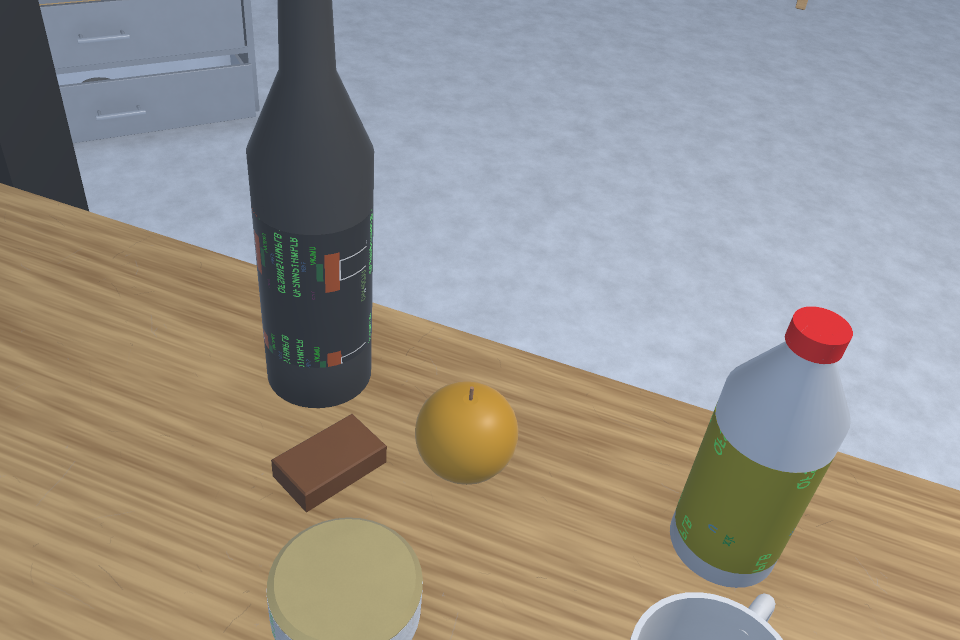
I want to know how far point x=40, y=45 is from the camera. 1437 millimeters
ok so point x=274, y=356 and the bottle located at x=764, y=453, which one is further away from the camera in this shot Point x=274, y=356
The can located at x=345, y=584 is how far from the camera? 467 millimeters
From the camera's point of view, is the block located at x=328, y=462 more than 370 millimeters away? Yes
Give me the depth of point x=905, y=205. 2167 millimeters
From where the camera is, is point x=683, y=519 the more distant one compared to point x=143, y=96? No
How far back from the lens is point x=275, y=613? 453 millimeters
